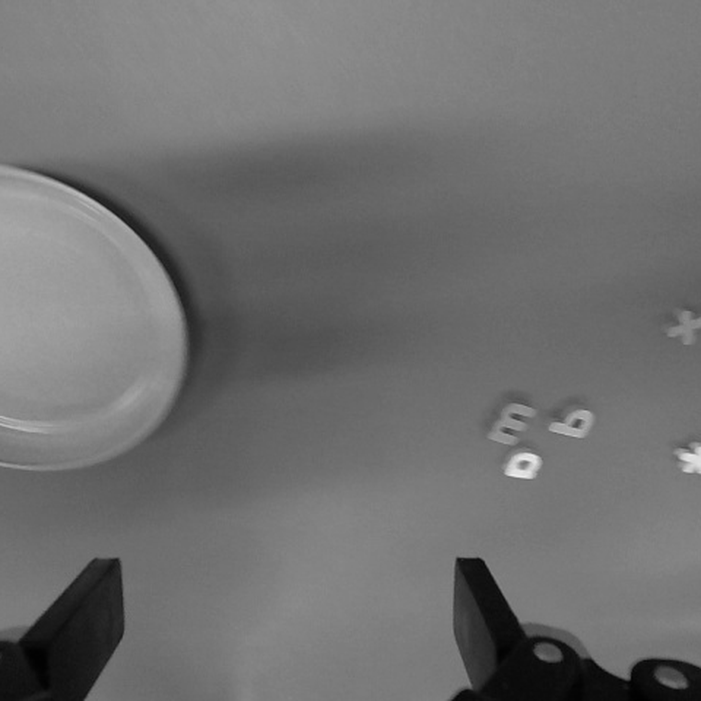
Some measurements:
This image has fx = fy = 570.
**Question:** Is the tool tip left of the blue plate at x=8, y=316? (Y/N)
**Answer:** N

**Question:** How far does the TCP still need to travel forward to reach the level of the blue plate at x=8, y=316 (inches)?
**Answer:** Around 7.7 in

